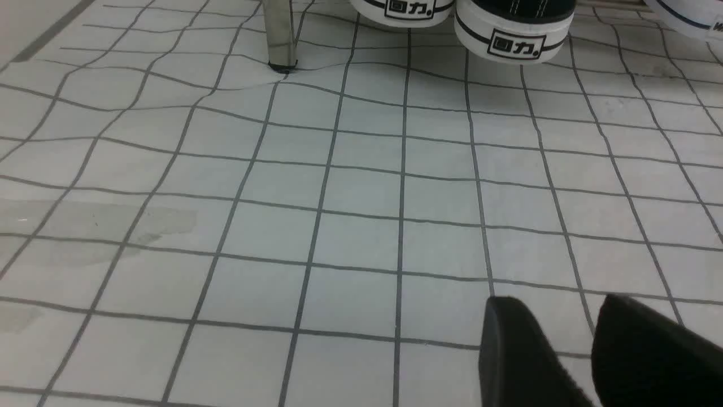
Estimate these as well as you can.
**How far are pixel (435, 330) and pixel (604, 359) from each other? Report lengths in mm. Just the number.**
136

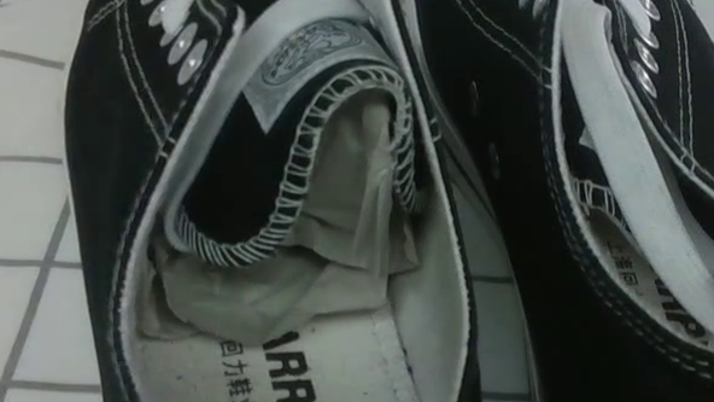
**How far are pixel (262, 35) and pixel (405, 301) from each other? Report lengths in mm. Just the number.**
63

